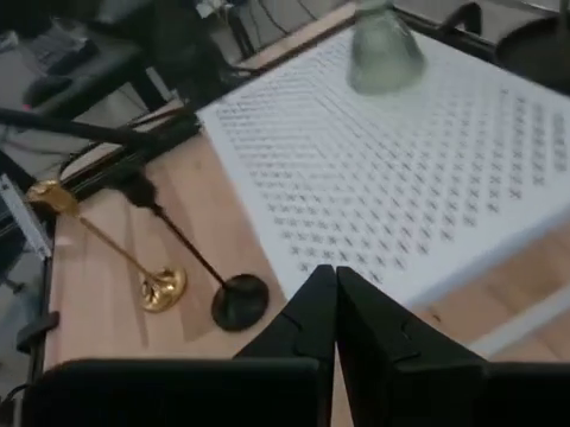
Input: which of the surface at column 445, row 280 and the surface at column 32, row 59 does the camera see from farther away
Return JSON.
Output: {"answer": "surface at column 32, row 59"}
Input: Checking: how far is the surface at column 426, row 161 from my camera right now? (in cm) Return JSON.
Output: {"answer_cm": 26.1}
Input: I'd like the distance from the camera to the surface at column 511, row 342. (in cm) Return JSON.
Output: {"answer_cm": 30.8}
Input: In this picture, how far from the camera is the surface at column 170, row 255? (in cm) Return JSON.
Output: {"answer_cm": 53.2}
Input: Camera-to-surface at column 479, row 260 range? (in cm) Return JSON.
Output: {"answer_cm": 20.2}
Input: Tell me how far into the scene the surface at column 361, row 136 sits, measured from the camera. (in cm) Return JSON.
Output: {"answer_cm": 30.2}
